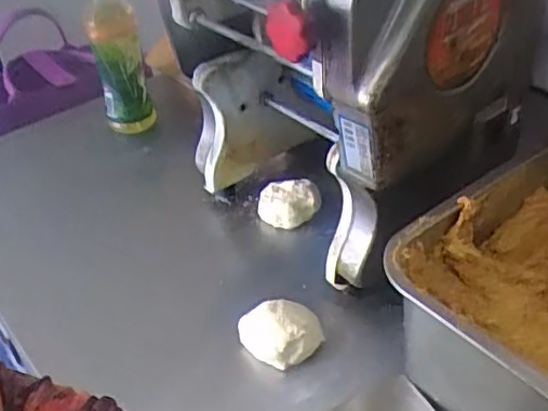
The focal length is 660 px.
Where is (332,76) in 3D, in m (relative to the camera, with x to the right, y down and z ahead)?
(0.046, -0.101, 0.514)

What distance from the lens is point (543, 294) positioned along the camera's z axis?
586 millimetres

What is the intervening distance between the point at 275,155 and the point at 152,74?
0.326 m

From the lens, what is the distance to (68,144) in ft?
3.207

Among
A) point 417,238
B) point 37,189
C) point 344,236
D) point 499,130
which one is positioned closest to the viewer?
point 417,238

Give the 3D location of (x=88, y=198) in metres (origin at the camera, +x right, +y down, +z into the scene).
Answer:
(-0.273, -0.010, 0.972)

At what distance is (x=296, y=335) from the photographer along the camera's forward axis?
0.608 m

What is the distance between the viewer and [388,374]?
0.594 metres

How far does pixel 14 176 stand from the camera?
103.4 cm

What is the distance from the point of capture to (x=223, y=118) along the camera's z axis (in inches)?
28.98

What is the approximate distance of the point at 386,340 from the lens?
64.7cm

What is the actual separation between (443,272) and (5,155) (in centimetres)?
74.6

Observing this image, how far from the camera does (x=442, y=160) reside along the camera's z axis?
0.630m

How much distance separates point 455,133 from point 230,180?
275mm

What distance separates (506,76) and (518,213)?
13.7 cm

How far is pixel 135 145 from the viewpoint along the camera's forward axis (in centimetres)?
91.6

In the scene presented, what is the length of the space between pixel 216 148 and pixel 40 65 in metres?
0.470

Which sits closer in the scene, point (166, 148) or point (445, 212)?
point (445, 212)

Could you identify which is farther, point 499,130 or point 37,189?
point 37,189

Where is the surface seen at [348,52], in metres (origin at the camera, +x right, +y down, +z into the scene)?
(0.052, -0.107, 0.460)

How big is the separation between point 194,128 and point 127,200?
0.160m

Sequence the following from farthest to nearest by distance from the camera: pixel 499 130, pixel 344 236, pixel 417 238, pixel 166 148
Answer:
1. pixel 166 148
2. pixel 499 130
3. pixel 344 236
4. pixel 417 238
